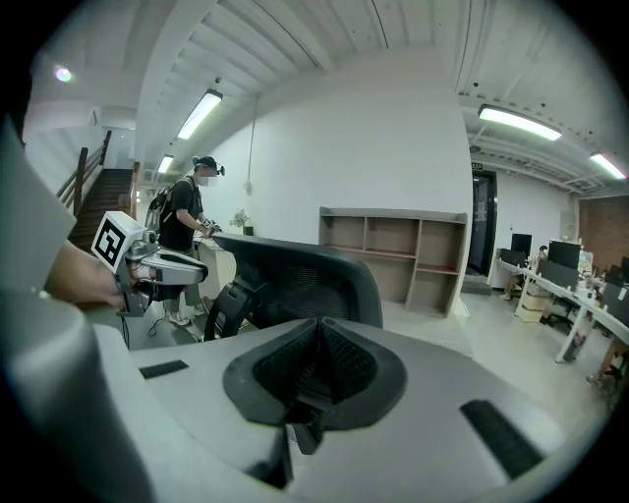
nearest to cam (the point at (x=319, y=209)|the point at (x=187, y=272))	The point at (x=187, y=272).
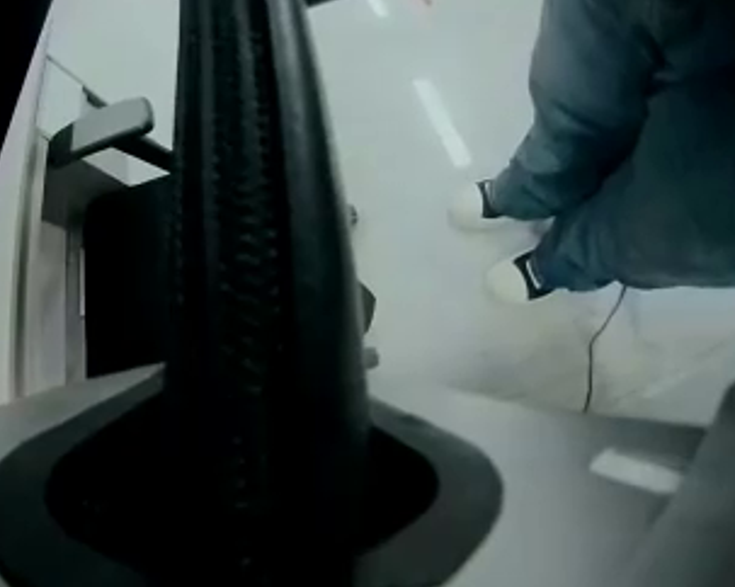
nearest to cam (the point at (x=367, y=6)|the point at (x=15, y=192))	The point at (x=15, y=192).
